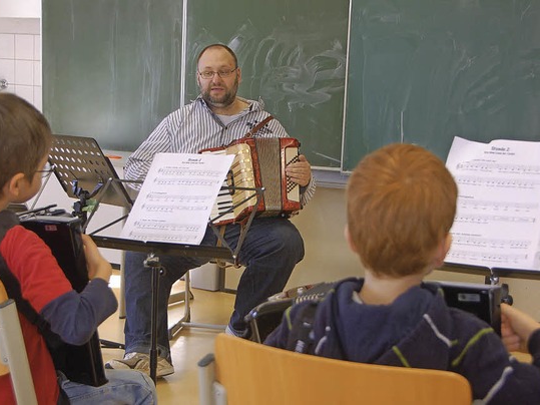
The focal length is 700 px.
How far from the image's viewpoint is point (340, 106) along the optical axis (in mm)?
3332

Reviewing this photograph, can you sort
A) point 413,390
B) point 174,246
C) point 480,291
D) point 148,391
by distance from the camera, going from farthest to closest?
point 174,246
point 148,391
point 480,291
point 413,390

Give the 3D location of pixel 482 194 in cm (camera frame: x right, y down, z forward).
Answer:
(64, -2, 211)

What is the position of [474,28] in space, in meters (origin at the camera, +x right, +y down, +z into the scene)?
(0.88, -0.75, 3.02)

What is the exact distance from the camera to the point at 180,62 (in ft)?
12.1

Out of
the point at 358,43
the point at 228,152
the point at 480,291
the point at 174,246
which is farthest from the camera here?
the point at 358,43

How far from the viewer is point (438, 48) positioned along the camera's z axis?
3096 mm

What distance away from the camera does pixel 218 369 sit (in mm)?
1029

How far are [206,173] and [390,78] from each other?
1383 millimetres

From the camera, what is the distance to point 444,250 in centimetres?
105

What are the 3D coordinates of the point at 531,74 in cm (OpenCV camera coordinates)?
(110, -54, 295)

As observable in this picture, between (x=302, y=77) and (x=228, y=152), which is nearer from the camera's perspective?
(x=228, y=152)

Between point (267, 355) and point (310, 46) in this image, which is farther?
point (310, 46)

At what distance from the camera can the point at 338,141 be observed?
337 centimetres

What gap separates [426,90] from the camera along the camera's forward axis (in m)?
3.14

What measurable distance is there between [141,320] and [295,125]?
1.26m

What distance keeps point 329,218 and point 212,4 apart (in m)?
1.24

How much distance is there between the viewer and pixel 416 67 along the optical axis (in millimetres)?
3151

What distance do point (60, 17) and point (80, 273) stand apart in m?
2.92

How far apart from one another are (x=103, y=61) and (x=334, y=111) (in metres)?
1.41

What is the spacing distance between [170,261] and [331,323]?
1964 millimetres

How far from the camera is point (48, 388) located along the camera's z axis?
1.37 m
